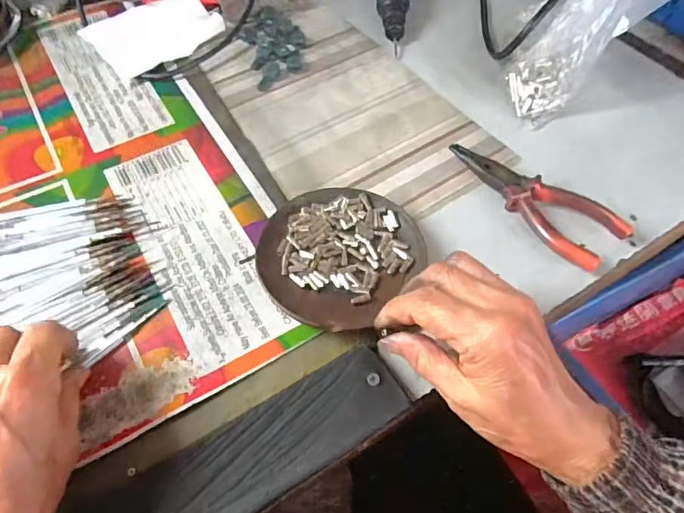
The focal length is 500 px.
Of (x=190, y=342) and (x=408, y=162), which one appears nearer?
(x=190, y=342)

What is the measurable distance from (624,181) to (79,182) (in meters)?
0.447

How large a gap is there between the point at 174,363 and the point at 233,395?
4.4 cm

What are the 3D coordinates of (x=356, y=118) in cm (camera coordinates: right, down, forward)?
(1.3, -12.5, 45.1)

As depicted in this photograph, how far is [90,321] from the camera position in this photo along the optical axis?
0.316 metres

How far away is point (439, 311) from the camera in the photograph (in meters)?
0.249

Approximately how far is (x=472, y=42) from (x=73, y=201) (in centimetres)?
40.5

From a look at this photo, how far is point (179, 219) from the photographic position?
0.375 meters

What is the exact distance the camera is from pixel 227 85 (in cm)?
46.8

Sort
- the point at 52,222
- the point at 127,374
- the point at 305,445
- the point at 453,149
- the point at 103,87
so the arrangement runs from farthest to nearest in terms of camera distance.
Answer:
1. the point at 103,87
2. the point at 453,149
3. the point at 52,222
4. the point at 127,374
5. the point at 305,445

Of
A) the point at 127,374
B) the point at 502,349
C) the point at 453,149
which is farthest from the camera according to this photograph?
the point at 453,149

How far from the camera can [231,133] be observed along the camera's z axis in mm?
430

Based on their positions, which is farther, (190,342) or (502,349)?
(190,342)

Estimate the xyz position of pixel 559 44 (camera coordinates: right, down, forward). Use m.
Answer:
(0.182, -0.177, 0.416)

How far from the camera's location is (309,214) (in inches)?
14.24

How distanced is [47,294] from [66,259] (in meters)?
0.031

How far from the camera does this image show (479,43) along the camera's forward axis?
0.508 m

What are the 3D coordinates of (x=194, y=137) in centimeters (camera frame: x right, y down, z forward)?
(-12.6, -10.2, 42.4)

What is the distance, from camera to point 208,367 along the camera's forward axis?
0.309 meters

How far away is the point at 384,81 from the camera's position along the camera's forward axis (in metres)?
0.478

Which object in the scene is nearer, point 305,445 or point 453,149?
point 305,445

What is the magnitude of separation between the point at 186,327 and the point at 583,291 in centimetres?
27.7

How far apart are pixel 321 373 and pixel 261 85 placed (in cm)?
29.1
